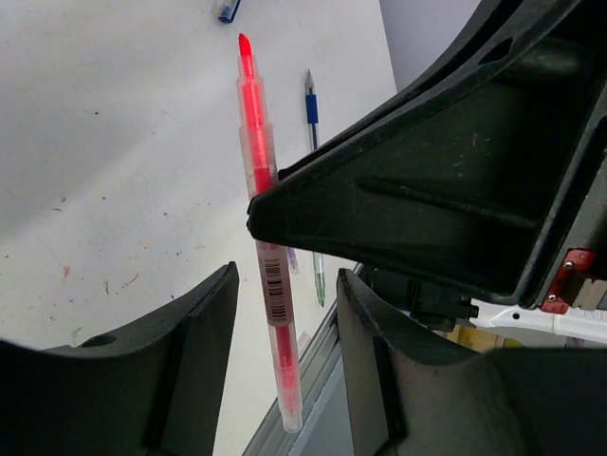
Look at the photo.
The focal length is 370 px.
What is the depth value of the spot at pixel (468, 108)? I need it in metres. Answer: 0.095 m
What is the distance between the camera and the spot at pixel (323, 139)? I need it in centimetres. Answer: 41.9 cm
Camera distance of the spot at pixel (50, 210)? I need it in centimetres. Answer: 20.8 cm
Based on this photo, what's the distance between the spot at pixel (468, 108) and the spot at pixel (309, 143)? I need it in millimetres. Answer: 311 mm
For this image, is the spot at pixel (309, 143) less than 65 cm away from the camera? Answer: yes
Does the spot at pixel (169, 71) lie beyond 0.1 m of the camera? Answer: yes
